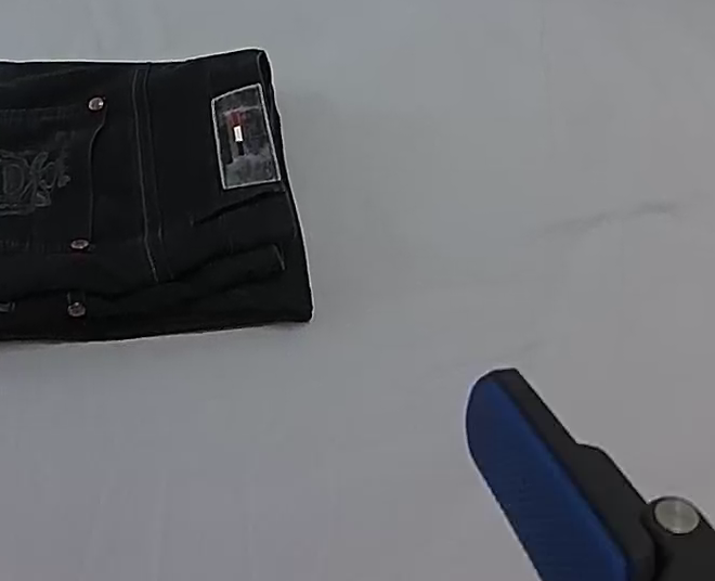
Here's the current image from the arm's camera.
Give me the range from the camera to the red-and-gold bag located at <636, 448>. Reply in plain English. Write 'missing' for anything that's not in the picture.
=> missing
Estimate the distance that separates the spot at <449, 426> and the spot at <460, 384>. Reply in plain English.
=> It's about 2.6 centimeters.
